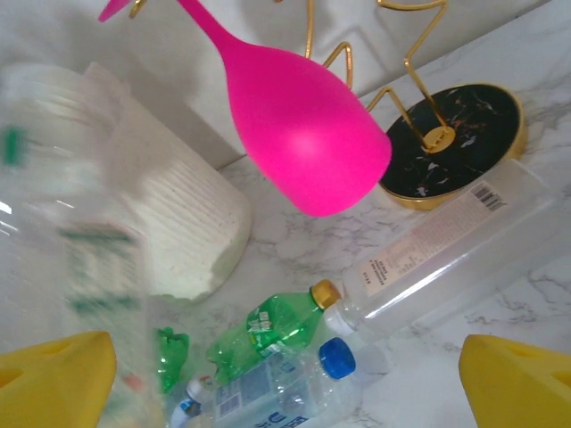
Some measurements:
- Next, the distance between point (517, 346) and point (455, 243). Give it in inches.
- Roughly 7.6 in
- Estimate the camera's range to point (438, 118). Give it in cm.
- Roughly 38.7 cm
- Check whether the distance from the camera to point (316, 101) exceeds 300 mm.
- No
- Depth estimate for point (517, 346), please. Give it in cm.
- Roughly 8.2 cm
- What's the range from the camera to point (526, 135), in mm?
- Roughly 326 mm
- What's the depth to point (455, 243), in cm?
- Roughly 26.0 cm
